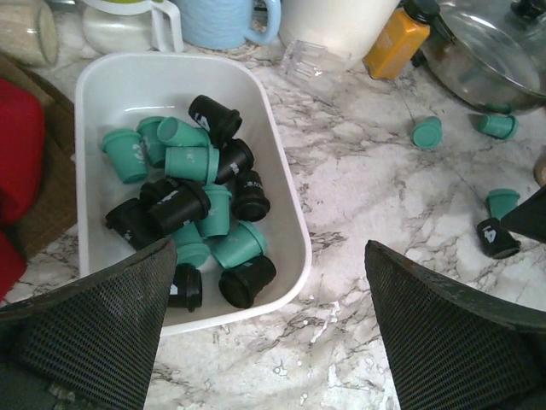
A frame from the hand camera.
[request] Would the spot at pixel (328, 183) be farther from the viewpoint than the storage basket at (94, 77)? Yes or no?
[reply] yes
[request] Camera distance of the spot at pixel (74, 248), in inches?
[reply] 10.8 inches
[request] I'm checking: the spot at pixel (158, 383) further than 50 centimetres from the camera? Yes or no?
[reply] no
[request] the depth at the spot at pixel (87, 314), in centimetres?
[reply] 8.0 centimetres
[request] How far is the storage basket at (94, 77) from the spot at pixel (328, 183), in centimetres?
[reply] 24.9 centimetres
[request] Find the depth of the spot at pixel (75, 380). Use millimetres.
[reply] 75 millimetres
